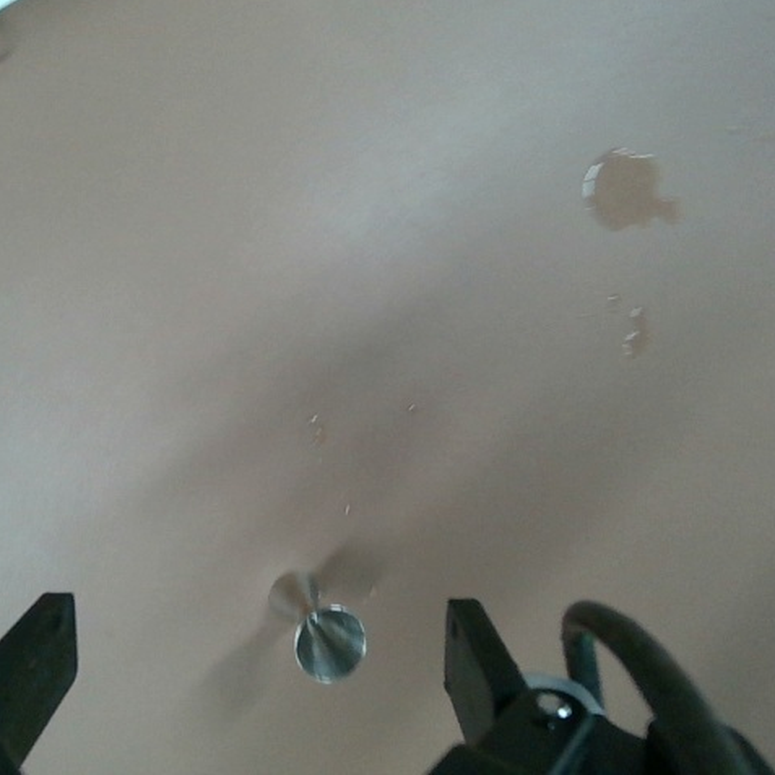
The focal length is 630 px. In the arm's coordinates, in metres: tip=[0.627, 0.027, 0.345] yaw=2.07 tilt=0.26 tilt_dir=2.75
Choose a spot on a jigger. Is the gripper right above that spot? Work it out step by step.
Jigger: pixel (327, 637)
Going straight down, the gripper lands at: (200, 503)
Offset right in the picture ≈ 0.077 m
Offset up in the picture ≈ -0.082 m
Picture right, in the arm's axes = (cos(yaw), sin(yaw)) = (cos(2.07), sin(2.07)) = (-0.479, 0.878)
Picture up, in the arm's axes = (-sin(yaw), cos(yaw)) = (-0.878, -0.479)
Move = offset right · picture right + offset up · picture up = 0.077 · (-0.479, 0.878) + (-0.082) · (-0.878, -0.479) = (0.035, 0.107) m
New position = tip + move = (0.627, 0.027) + (0.035, 0.107) = (0.662, 0.134) m
Length of the move = √(0.035² + 0.107²) = 0.113 m
Lined up (within 0.02 m)? 0.113 ≥ 0.02, so no
